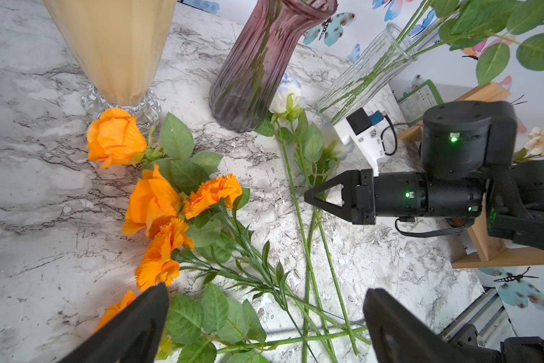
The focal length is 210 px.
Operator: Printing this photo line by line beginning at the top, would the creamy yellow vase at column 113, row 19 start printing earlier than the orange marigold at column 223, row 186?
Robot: yes
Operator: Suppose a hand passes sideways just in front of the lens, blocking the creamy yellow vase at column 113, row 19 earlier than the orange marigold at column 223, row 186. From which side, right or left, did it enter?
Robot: left
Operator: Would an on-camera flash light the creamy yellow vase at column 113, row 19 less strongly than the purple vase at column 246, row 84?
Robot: no
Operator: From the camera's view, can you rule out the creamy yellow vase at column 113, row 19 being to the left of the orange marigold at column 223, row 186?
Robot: no
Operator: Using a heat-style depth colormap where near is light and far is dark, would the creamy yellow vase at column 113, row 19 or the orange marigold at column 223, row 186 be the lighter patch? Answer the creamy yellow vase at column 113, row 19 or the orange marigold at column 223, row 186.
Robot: the creamy yellow vase
